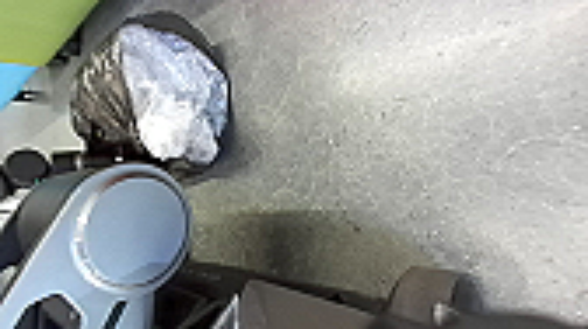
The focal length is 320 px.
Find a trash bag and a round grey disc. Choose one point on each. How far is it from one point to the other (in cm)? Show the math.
Trash bag: pixel (148, 103), depth ~ 49.3 cm
Round grey disc: pixel (134, 232), depth ~ 30.5 cm
Offset across the image ~ 17.7 cm
Depth offset = 49.3 - 30.5 = 18.8 cm
Total distance = sqrt(offset across the image**2 + depth offset**2) = sqrt(17.7**2 + 18.8**2) = 25.8 cm
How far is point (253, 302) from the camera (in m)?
0.315
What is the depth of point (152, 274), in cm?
31.5
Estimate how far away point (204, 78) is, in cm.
53.8
